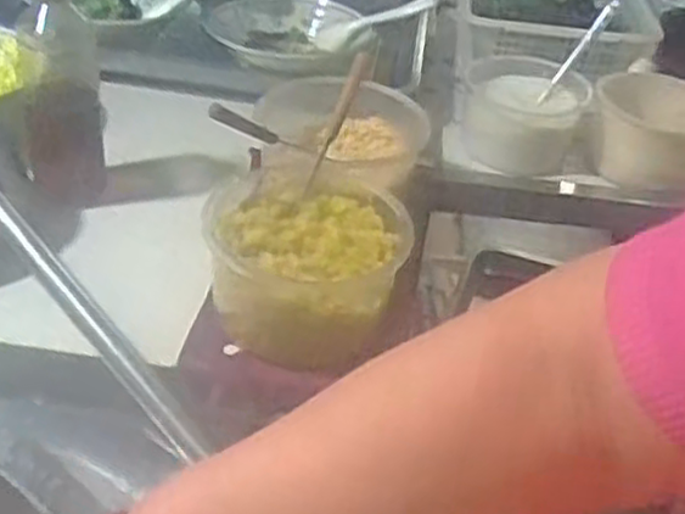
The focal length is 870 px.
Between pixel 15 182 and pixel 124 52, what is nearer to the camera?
pixel 15 182

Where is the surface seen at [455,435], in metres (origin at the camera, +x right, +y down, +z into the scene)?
(0.043, 0.068, 0.336)

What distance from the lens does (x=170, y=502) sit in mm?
354

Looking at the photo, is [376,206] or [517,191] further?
[517,191]

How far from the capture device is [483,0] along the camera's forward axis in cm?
131.8

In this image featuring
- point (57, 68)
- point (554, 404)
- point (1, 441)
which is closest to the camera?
point (554, 404)

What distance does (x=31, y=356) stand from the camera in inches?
25.33

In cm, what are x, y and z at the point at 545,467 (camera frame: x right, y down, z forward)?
(7.5, 7.8, 32.7)

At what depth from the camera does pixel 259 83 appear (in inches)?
38.44

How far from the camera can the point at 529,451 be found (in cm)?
32.6

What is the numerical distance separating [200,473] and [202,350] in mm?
291

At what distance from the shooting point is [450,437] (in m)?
0.34

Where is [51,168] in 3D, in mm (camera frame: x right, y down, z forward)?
(-255, -78, 752)

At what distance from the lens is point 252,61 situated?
949 millimetres

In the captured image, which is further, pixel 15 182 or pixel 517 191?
pixel 517 191

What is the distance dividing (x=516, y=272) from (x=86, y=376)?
1001 millimetres

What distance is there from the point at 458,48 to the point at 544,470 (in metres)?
0.85

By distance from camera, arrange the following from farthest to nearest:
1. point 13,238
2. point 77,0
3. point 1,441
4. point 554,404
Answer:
point 77,0 → point 13,238 → point 1,441 → point 554,404

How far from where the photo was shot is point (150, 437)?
26.29 inches

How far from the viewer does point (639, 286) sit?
30.1 centimetres

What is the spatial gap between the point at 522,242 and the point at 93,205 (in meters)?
0.95

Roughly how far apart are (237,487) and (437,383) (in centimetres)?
9.2

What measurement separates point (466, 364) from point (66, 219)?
1.660 feet
